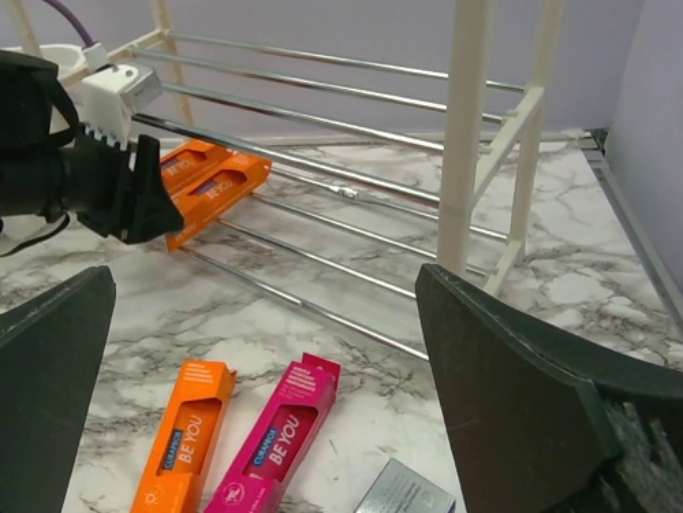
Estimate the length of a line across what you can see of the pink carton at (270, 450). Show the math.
Physical size ≈ 4.1 cm
Edge pixels: (248, 437), (296, 466)
Apparent size = √((296 − 248)² + (466 − 437)²) = 56 px
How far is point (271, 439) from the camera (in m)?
0.396
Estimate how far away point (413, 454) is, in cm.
40.5
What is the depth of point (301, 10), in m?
0.701
